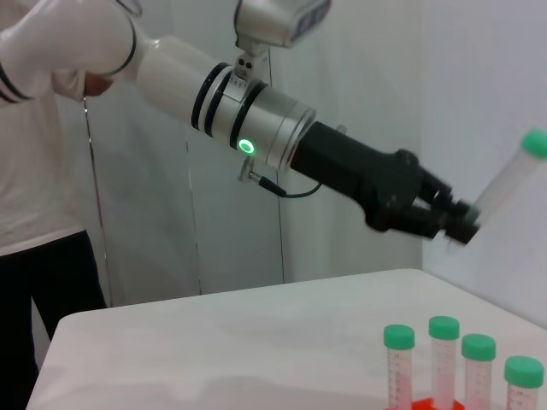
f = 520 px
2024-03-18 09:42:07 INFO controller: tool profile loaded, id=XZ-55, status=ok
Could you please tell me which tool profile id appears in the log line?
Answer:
The tool profile id in the log line is XZ-55.
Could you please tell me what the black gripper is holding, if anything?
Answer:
A clear tube with a green cap
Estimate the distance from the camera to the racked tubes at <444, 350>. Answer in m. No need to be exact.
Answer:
about 0.39 m
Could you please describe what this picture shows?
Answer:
A white robot arm with a black gripper reaches over a white table where several clear tubes with green caps stand upright, while a person in a pale top and black trousers stands on the left.
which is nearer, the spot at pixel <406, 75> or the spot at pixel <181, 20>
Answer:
the spot at pixel <406, 75>
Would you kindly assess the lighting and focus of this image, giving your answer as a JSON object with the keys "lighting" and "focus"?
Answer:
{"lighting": "bright and fairly even", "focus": "slightly soft, with some blur around the gripper"}
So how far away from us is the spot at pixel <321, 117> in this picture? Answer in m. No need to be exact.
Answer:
about 1.55 m
